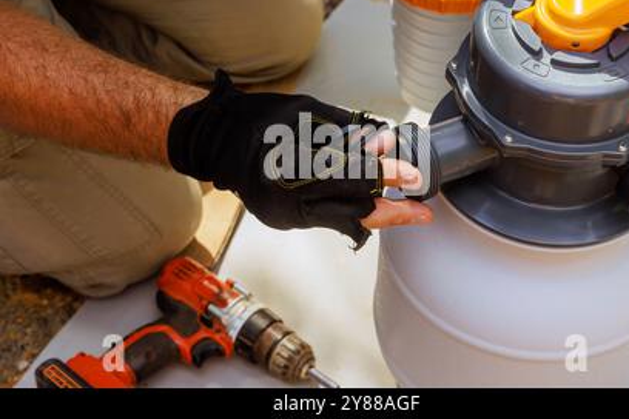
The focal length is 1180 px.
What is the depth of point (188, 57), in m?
1.306
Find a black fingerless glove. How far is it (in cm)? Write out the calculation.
Pixel: (269, 165)
Opposite edges: (174, 117), (378, 196)
Span in the image = sqrt((378 - 174)**2 + (196 - 117)**2) = 219 px
Physical span ~ 14.9 cm
Distance = focal length * physical span / span in the image = 1180 * 14.9 / 219 = 80.3 cm
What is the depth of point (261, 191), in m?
0.803
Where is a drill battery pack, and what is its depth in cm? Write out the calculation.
Pixel: (59, 376)
Opposite edges: (36, 370), (91, 387)
Span in the image = sqrt((91 - 36)**2 + (387 - 370)**2) = 58 px
Physical span ~ 5.0 cm
Distance = focal length * physical span / span in the image = 1180 * 5.0 / 58 = 101.7 cm
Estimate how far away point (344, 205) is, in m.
0.799
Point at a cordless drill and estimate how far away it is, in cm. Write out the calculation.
Pixel: (193, 338)
Opposite edges: (36, 372), (289, 328)
Span in the image = sqrt((289 - 36)**2 + (372 - 328)**2) = 257 px
Physical span ~ 23.3 cm
Distance = focal length * physical span / span in the image = 1180 * 23.3 / 257 = 107.0 cm
